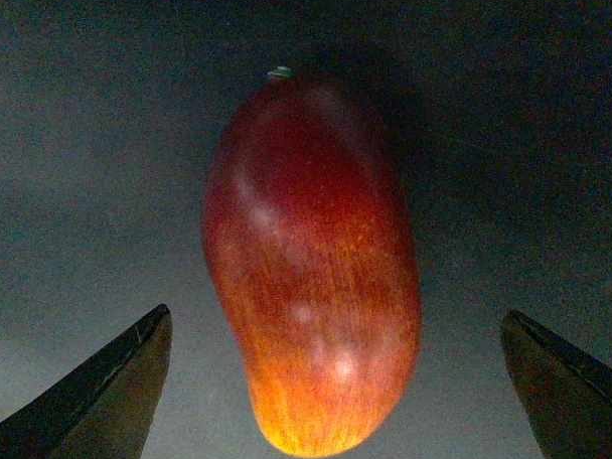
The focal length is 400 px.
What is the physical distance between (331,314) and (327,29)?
108mm

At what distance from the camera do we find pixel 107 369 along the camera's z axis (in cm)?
7.3

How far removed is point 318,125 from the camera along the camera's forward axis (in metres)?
0.10

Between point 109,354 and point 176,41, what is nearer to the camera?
point 109,354

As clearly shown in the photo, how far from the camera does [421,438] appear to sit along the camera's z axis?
156 mm

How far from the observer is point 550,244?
150 mm

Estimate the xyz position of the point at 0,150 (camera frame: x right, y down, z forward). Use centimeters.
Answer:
(-12.2, -3.2, 15.8)

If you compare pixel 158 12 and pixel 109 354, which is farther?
pixel 158 12

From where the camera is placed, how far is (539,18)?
0.15m

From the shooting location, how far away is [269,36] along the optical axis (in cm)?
15.0

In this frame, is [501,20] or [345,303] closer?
[345,303]

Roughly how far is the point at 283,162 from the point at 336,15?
82 millimetres

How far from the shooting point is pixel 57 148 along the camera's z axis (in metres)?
0.16

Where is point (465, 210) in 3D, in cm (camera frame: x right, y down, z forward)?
(6.0, -0.7, 15.0)

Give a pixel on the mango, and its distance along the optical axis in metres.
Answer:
(308, 269), 0.097 metres

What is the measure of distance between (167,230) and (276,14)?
0.09m

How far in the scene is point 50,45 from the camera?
6.09 inches
